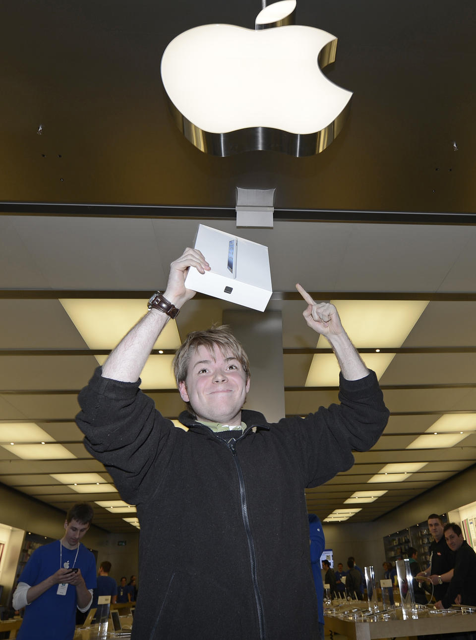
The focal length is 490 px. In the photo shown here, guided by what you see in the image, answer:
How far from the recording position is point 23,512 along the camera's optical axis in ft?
36.1

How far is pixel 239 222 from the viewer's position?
286 centimetres

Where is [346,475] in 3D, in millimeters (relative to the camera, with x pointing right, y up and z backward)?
(2239, -3204, -10156)

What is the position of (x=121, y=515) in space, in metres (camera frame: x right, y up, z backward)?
(-3.29, -5.53, -13.96)

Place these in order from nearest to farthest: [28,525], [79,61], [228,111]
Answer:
[228,111], [79,61], [28,525]

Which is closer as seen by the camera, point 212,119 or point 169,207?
point 212,119

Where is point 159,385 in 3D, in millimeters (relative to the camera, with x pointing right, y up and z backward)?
(-900, -750, -5652)

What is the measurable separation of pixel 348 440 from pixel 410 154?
5.39 ft

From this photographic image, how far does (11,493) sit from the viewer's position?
10.6 metres

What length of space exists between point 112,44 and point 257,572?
1829 mm

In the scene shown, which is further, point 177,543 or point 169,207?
point 169,207

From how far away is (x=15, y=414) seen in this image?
20.7ft

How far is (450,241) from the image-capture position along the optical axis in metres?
3.31

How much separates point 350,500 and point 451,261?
11006 millimetres

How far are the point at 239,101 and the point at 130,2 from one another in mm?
588

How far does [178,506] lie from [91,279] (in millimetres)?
2801

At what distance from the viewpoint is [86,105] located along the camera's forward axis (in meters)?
2.10

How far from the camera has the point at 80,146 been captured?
91.3 inches

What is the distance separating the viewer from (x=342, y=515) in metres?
15.4

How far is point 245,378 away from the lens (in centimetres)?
142

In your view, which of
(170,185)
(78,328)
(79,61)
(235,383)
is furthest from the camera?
(78,328)

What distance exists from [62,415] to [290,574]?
19.3ft

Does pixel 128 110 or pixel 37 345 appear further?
pixel 37 345
